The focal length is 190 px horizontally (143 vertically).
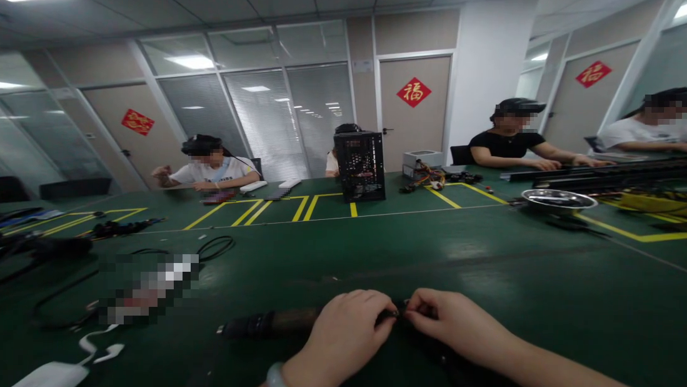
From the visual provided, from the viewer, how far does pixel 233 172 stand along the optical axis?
4.614ft

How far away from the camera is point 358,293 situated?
1.035ft

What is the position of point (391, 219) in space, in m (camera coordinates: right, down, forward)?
(0.162, 0.111, 0.653)

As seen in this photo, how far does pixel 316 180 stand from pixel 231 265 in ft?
2.701

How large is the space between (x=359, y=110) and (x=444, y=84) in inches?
46.81

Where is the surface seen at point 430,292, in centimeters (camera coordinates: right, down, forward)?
(13.1, 19.4, 30.0)

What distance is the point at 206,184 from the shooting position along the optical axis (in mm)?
1180

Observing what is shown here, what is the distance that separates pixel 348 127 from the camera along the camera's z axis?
1253 mm

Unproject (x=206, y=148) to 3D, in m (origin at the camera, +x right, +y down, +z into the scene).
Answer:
(-0.885, -0.389, 1.245)

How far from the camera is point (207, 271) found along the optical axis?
1.672 feet

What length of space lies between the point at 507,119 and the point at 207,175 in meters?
2.062

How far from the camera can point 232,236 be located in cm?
62.9

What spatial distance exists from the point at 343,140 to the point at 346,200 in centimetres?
31.8

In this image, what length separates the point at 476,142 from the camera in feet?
4.114

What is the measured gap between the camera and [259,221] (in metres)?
0.732

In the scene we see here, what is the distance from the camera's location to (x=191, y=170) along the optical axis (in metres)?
1.354

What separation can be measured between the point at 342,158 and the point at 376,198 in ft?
0.844
